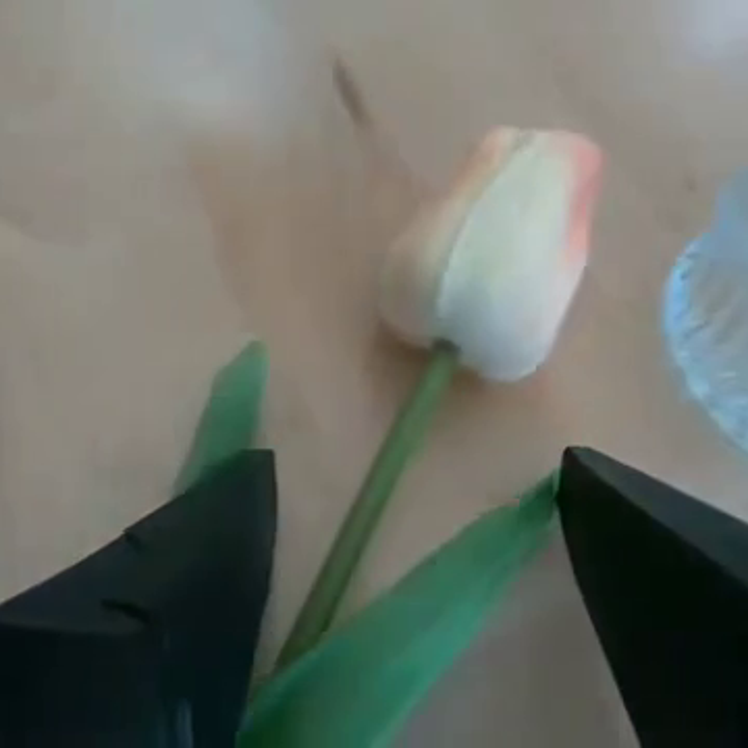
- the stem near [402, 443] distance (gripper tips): 0.014 metres
